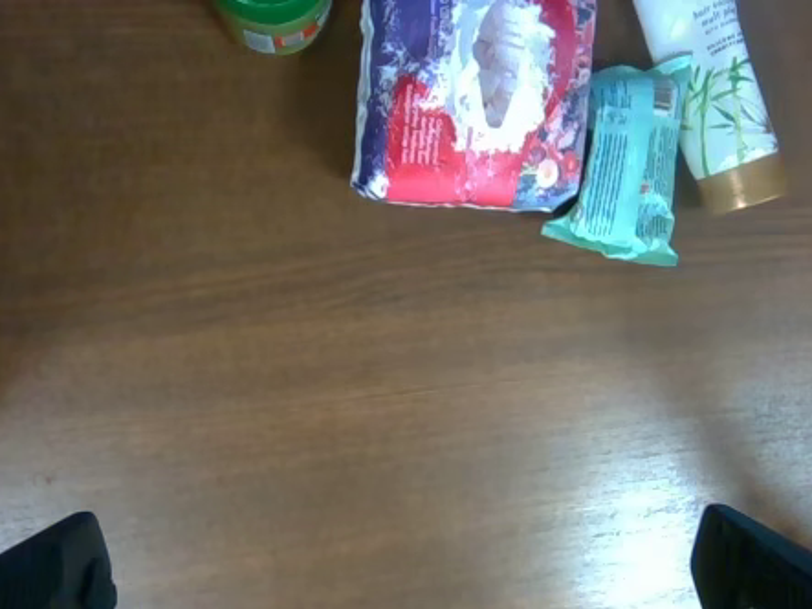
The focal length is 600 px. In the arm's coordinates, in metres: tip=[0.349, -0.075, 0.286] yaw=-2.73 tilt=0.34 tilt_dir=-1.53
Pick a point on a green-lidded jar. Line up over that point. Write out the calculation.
Green-lidded jar: at (275, 26)
Where the gripper would land: (346, 320)
Offset right in the image ≈ -0.037 m
Offset up in the image ≈ 0.155 m
Image right, in the arm's axes = (cos(yaw), sin(yaw)) = (cos(-2.73), sin(-2.73)) = (-0.916, -0.400)
Image up, in the arm's axes = (-sin(yaw), cos(yaw)) = (0.400, -0.916)
Move = offset right × image right + offset up × image up = -0.037 × (-0.916, -0.400) + 0.155 × (0.400, -0.916) = (0.096, -0.127) m
New position = tip + move = (0.349, -0.075) + (0.096, -0.127) = (0.445, -0.202) m
Distance to move = √(0.096² + (-0.127)²) = 0.159 m
Lined up before moving (within 0.02 m)? 0.159 ≥ 0.02, so no
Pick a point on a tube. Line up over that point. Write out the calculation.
Tube: at (715, 120)
Where the gripper would land: (346, 320)
Offset right in the image ≈ 0.219 m
Offset up in the image ≈ 0.126 m
Image right, in the arm's axes = (cos(yaw), sin(yaw)) = (cos(-2.73), sin(-2.73)) = (-0.916, -0.400)
Image up, in the arm's axes = (-sin(yaw), cos(yaw)) = (0.400, -0.916)
Move = offset right × image right + offset up × image up = 0.219 × (-0.916, -0.400) + 0.126 × (0.400, -0.916) = (-0.150, -0.203) m
New position = tip + move = (0.349, -0.075) + (-0.150, -0.203) = (0.199, -0.278) m
Distance to move = √((-0.150)² + (-0.203)²) = 0.252 m
Lined up before moving (within 0.02 m)? 0.252 ≥ 0.02, so no
